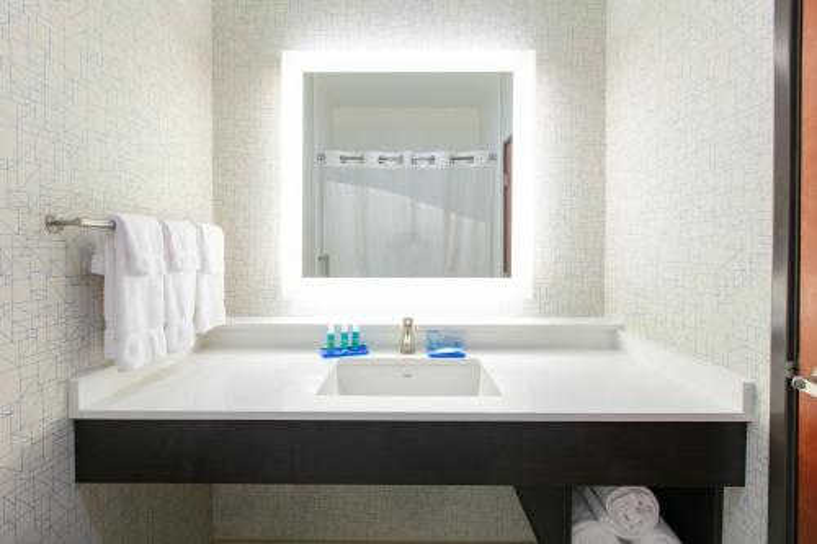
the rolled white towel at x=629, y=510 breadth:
0.4 ft
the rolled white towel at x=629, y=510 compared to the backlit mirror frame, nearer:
the rolled white towel
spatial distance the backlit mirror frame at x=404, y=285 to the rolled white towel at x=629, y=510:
3.3 ft
